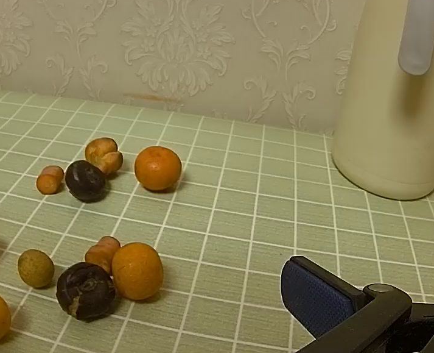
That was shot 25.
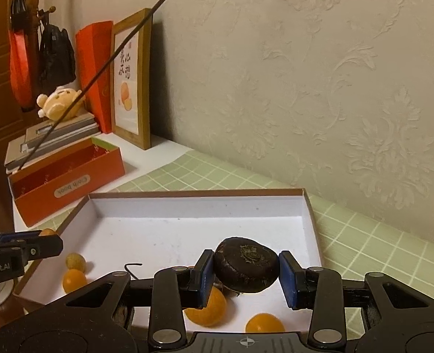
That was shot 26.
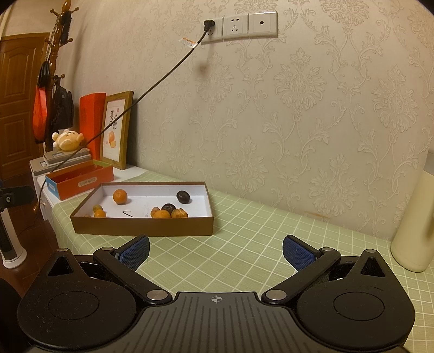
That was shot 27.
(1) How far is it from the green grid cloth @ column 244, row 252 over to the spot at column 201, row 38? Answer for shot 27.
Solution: It comes to 24.2 inches.
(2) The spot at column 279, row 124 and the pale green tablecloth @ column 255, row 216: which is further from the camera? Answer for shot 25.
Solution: The spot at column 279, row 124 is deeper.
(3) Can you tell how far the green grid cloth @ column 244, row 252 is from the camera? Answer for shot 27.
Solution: It's roughly 15.2 inches from the lens.
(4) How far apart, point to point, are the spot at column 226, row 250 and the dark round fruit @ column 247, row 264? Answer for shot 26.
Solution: Around 0.5 inches.
